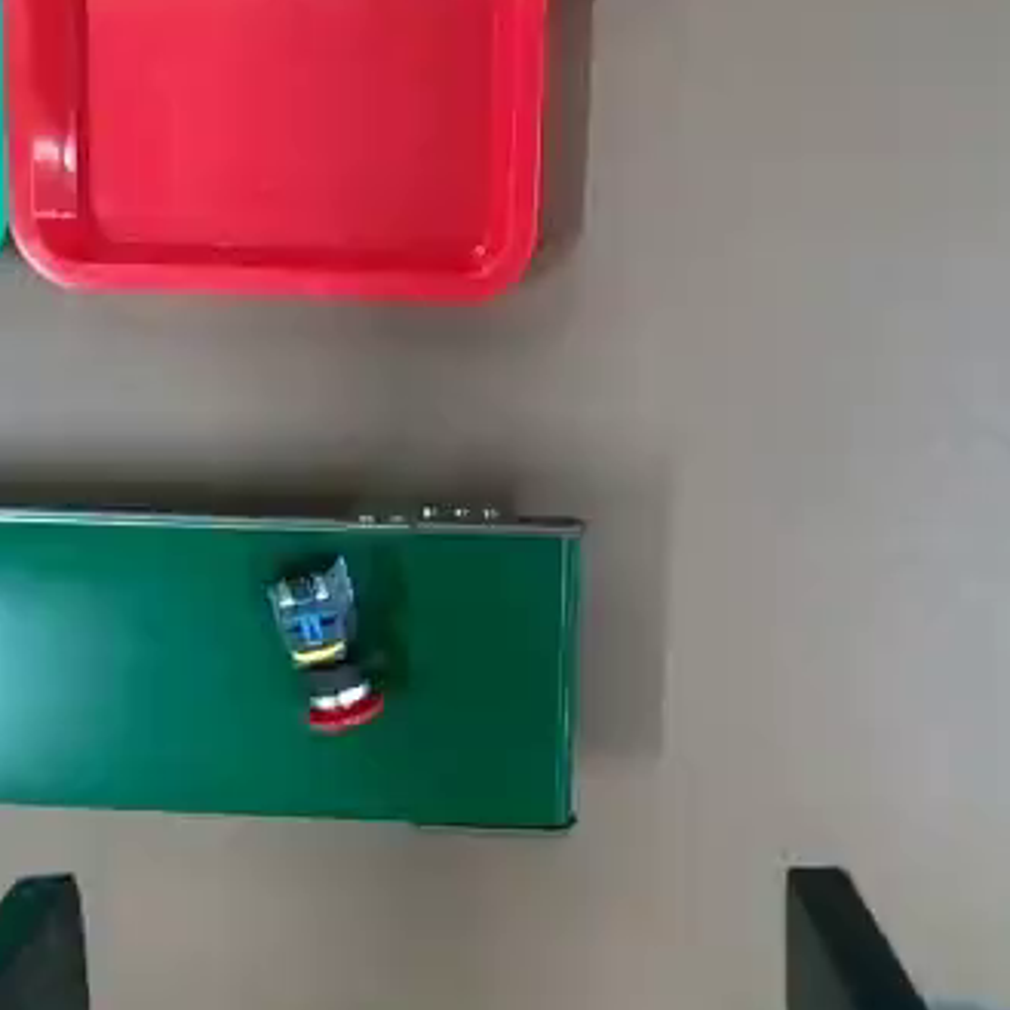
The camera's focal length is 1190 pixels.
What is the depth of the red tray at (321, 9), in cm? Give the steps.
Actual size ≈ 26.0 cm
Edges: (7, 9), (544, 9)
Apparent size = 544 − 7 = 537 px
Depth = focal length × actual size ÷ apparent size = 1190 × 26.0 ÷ 537 = 57.6 cm
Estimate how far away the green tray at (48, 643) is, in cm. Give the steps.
Actual size ≈ 14.9 cm
Edges: (44, 802), (52, 514)
Apparent size = √((52 − 44)² + (802 − 514)²) = 288 px
Depth = focal length × actual size ÷ apparent size = 1190 × 14.9 ÷ 288 = 61.6 cm
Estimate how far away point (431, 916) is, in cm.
68.2
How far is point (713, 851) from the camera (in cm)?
66.9
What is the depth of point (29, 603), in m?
0.583
